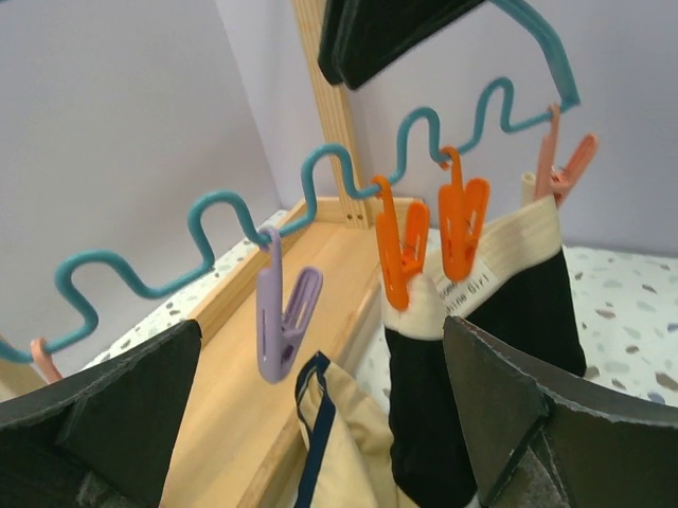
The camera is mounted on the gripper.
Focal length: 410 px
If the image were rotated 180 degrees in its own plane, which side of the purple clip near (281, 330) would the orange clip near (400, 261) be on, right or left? left
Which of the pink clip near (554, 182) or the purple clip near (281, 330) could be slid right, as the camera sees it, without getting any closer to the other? the pink clip
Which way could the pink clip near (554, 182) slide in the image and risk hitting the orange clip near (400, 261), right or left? left
